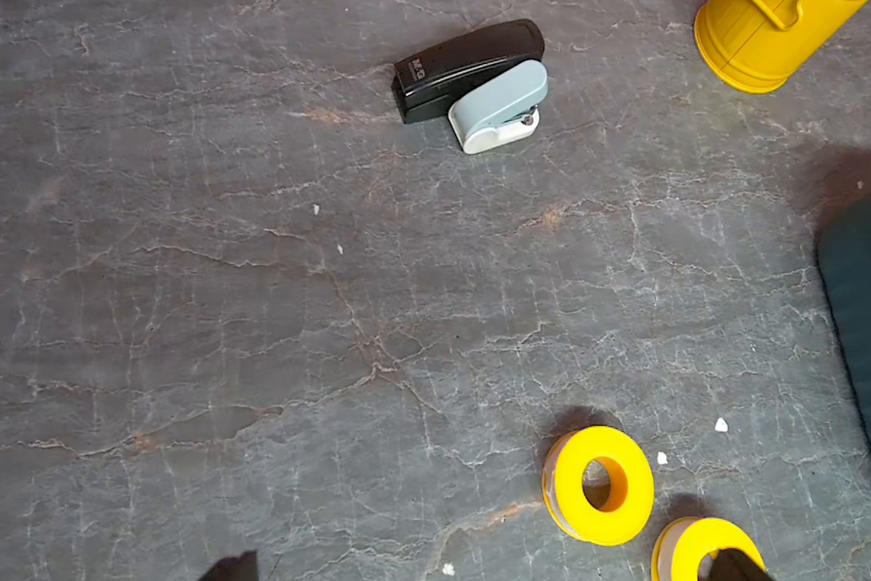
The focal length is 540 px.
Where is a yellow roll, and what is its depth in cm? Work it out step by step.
Pixel: (611, 522)
Opposite edges: (542, 486), (653, 486)
Size in the image = 653 − 542 = 111 px
Physical size ≈ 6.3 cm
Distance from the camera = focal length × physical size / size in the image = 540 × 6.3 / 111 = 30.6 cm
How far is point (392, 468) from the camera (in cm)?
30.0
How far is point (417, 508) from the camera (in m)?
0.296
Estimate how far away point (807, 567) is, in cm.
33.2
